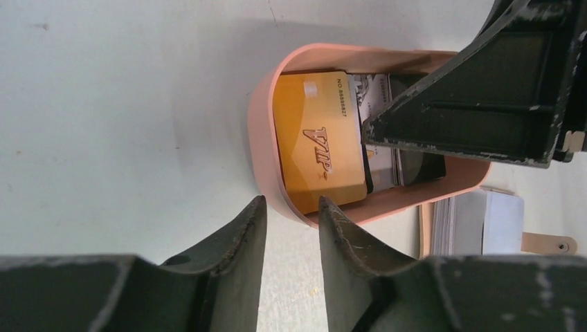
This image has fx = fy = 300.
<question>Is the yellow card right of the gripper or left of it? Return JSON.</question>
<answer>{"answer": "right"}</answer>
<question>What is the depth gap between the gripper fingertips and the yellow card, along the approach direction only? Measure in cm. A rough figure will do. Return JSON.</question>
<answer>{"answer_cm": 6}</answer>
